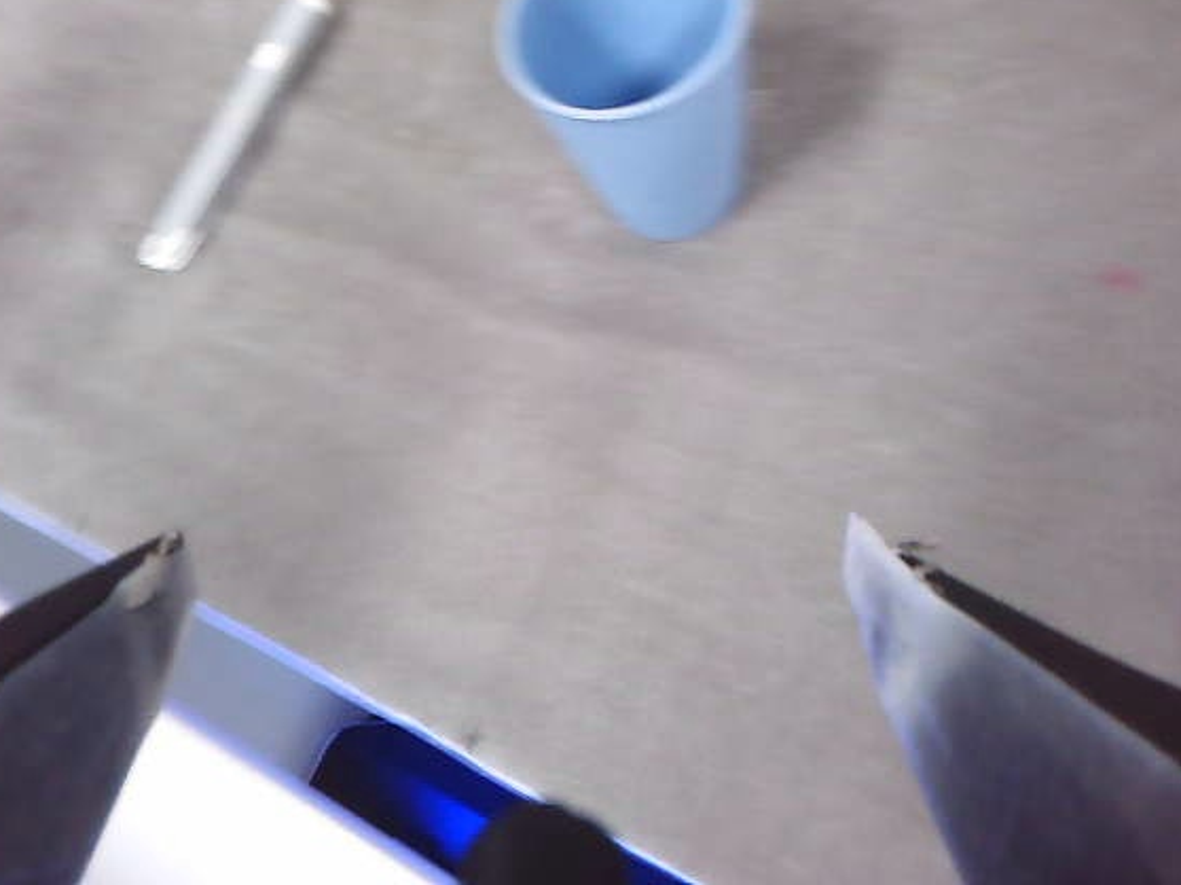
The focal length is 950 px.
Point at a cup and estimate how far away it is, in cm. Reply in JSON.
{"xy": [627, 22], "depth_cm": 36.7}
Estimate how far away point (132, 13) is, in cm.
55.0
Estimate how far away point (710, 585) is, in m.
0.35
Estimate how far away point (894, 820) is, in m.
0.30
